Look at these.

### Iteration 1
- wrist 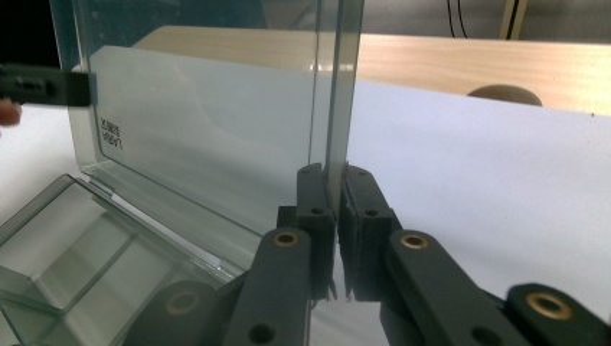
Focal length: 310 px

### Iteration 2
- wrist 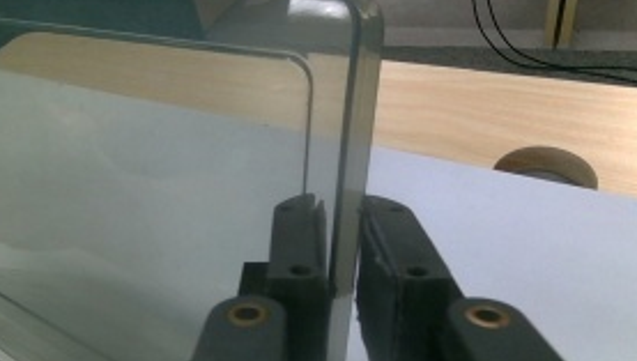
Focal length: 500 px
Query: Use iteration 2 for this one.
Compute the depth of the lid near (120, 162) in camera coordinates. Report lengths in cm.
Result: 16.2 centimetres
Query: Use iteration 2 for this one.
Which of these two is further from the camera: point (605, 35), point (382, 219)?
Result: Point (605, 35)
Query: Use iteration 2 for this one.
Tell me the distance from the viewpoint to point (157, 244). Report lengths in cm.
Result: 16.2 centimetres
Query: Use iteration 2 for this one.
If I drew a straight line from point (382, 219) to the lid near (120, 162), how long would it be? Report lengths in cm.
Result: 10.4 centimetres
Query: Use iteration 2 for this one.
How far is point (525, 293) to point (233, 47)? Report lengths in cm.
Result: 15.0 centimetres
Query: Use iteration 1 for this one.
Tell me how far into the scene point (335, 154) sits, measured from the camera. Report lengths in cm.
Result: 9.5 centimetres
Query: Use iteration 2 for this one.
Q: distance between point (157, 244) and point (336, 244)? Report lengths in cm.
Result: 9.0 centimetres
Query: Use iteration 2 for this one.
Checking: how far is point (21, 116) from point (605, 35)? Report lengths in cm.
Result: 157.3 centimetres
